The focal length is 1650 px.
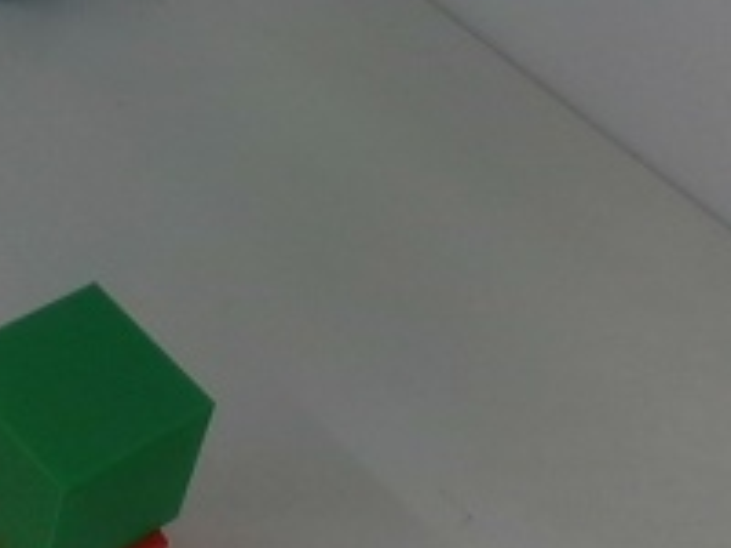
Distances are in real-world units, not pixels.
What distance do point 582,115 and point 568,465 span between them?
202 mm

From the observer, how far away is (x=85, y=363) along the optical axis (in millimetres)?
422

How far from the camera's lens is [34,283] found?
22.35 inches

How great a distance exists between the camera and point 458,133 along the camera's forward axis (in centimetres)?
68.1

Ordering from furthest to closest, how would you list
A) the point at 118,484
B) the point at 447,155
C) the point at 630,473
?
the point at 447,155, the point at 630,473, the point at 118,484

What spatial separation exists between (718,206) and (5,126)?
0.990ft

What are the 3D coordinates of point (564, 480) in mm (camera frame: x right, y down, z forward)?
(68, 71, 581)

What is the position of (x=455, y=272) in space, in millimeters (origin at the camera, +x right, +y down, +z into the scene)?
(34, -1, 628)

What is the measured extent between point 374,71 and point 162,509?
0.970ft

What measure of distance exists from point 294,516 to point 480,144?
20.6 cm

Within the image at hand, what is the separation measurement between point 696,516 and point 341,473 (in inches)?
5.00

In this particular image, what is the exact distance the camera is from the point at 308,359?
58.1cm

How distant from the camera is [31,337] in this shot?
422mm

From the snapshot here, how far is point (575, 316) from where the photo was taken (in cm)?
63.2

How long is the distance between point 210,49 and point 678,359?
0.729 feet

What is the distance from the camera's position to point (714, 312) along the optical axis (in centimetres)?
65.4

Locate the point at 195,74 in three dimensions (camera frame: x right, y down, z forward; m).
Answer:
(-0.068, -0.080, 0.661)

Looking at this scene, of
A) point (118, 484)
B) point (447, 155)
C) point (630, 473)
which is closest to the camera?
point (118, 484)

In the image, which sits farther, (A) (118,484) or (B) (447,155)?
(B) (447,155)

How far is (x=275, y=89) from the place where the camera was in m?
0.667

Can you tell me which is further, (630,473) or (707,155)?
(707,155)

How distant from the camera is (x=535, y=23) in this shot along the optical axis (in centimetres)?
73.5
